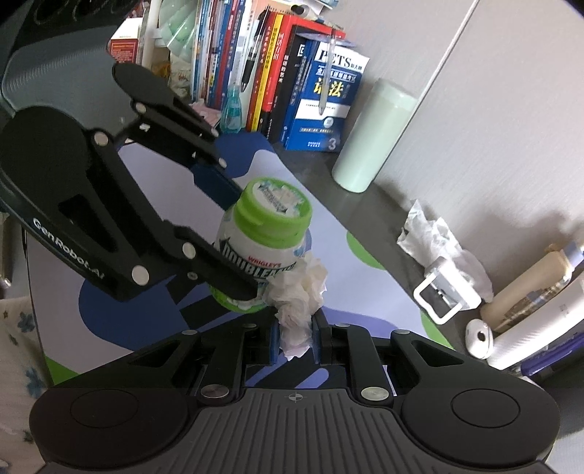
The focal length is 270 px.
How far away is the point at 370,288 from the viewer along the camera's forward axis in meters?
0.284

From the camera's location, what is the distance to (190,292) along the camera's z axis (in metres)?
0.215

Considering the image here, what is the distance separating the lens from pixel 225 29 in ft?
0.949

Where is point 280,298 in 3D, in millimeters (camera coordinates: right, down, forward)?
(-8, 22, 130)

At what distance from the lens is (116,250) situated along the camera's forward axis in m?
0.075

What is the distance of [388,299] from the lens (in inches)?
11.10

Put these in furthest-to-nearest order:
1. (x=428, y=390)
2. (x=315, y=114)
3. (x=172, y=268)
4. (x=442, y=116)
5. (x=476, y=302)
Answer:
(x=315, y=114)
(x=442, y=116)
(x=476, y=302)
(x=172, y=268)
(x=428, y=390)

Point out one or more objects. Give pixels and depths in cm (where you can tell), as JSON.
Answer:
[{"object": "patterned mat", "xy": [333, 278]}, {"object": "crumpled tissue", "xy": [301, 292], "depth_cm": 13.2}, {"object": "pale green tumbler", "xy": [372, 134], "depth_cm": 32.2}, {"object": "Doublemint gum bottle", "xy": [265, 240], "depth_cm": 12.9}]

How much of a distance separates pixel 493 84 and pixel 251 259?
37.6cm

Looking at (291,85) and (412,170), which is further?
(412,170)

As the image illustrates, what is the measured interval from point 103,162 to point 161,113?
6.9 cm

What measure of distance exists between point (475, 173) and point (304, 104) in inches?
10.57

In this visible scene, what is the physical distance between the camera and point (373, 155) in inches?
13.52

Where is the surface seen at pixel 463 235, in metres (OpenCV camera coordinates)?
(0.252, -0.027, 0.354)

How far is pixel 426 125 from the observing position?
1.100 ft

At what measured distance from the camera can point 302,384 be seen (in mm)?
197

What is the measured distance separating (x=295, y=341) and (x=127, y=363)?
7.9 cm

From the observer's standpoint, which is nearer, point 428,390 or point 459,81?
point 428,390
